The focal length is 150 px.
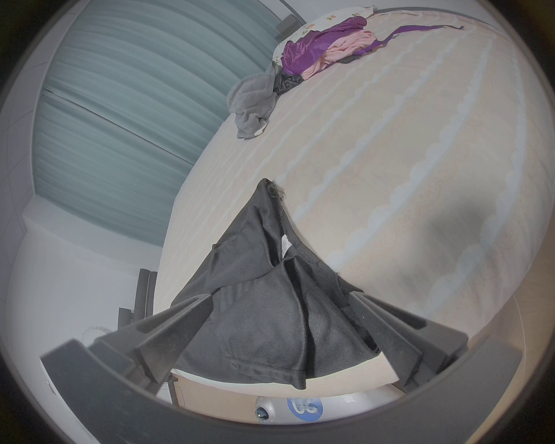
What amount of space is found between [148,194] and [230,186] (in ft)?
6.032

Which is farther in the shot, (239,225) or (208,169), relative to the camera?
(208,169)

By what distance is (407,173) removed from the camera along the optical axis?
0.345 feet

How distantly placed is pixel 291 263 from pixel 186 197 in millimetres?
878

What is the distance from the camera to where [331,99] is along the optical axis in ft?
0.691

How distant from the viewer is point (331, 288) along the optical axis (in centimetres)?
12.0

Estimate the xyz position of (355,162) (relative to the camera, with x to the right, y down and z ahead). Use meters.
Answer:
(0.086, -0.066, 0.148)

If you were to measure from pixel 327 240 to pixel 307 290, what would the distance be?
0.167ft

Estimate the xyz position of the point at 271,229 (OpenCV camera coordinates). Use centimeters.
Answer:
(-0.6, 0.9, 18.3)

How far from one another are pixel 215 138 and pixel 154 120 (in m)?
0.803

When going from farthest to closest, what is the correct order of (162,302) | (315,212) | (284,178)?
(162,302), (284,178), (315,212)

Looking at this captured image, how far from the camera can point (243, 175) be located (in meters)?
0.327

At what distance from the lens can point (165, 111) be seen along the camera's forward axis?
3.218ft

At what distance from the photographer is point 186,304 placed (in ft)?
0.231

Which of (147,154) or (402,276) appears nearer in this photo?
(402,276)

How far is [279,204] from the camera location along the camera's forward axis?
20.3 centimetres

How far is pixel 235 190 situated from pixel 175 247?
19.66 inches

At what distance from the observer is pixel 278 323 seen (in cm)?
13.2

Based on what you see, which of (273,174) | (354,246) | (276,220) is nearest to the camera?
(354,246)

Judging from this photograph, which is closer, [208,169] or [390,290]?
[390,290]

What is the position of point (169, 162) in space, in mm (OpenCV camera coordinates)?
(-1157, -648, 1336)

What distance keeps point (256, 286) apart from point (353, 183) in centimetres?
15.6

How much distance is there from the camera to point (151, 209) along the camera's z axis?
1.602 m
